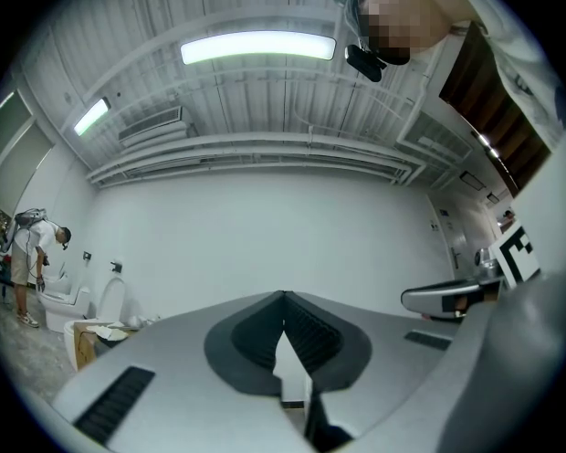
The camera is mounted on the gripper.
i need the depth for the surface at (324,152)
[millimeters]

Around 1439 mm

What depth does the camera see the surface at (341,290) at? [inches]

Around 43.5 in

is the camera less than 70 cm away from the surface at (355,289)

No

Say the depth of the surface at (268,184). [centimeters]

Around 157.6 cm

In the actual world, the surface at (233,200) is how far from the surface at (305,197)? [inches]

Around 31.7 in

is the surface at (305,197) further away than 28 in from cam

Yes

